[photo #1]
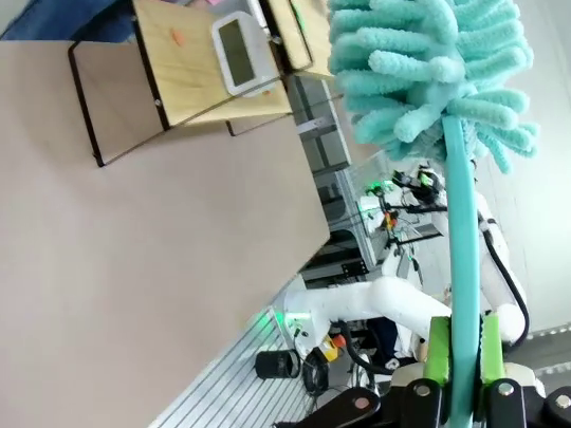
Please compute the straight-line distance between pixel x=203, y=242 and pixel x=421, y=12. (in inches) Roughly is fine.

roughly 26 inches

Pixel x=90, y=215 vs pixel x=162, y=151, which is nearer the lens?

pixel x=90, y=215

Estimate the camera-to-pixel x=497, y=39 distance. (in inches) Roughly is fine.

roughly 5 inches

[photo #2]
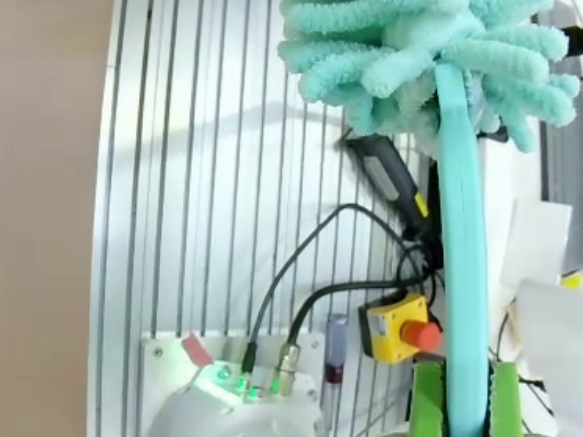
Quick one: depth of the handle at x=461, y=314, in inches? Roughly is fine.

roughly 5 inches

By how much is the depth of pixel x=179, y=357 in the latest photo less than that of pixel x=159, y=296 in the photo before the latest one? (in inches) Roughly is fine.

4 inches

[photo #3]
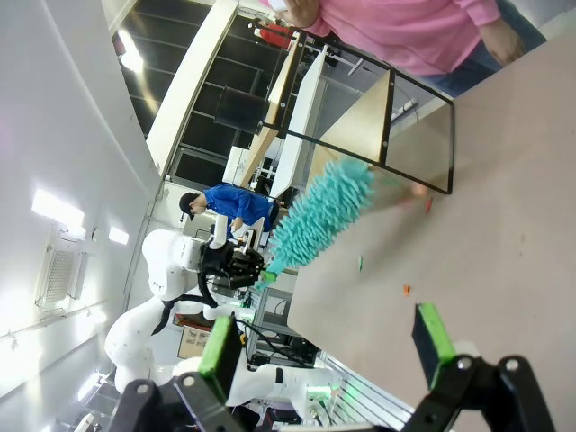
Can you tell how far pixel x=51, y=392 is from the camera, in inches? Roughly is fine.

roughly 109 inches

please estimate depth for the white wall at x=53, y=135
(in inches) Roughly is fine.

roughly 79 inches

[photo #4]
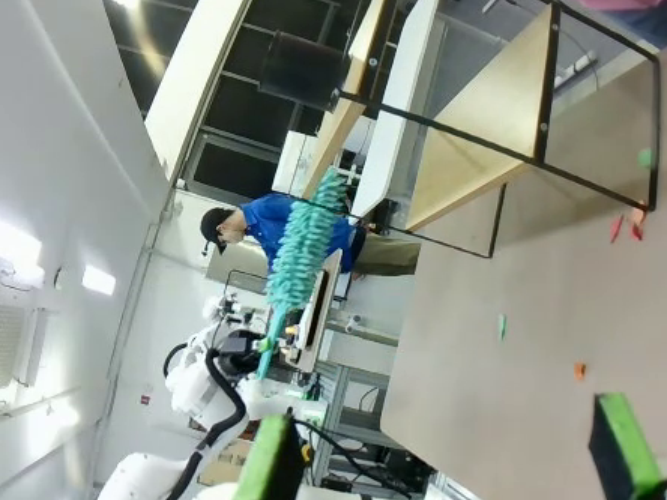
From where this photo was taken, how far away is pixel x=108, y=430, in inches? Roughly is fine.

roughly 204 inches

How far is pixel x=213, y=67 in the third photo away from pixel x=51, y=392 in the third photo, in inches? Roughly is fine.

roughly 226 inches

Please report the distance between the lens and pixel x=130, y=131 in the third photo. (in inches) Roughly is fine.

roughly 139 inches

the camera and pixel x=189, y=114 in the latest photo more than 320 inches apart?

nope

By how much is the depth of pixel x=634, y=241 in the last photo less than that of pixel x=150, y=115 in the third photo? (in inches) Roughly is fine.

184 inches

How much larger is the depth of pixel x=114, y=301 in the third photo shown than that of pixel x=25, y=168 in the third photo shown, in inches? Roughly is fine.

roughly 123 inches

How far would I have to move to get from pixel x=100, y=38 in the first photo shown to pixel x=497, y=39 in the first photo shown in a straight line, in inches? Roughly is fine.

roughly 25 inches

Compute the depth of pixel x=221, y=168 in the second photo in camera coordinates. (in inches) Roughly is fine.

roughly 21 inches

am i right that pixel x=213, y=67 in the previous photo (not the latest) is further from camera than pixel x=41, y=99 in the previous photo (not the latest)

yep

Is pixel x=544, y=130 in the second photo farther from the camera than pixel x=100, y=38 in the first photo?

yep

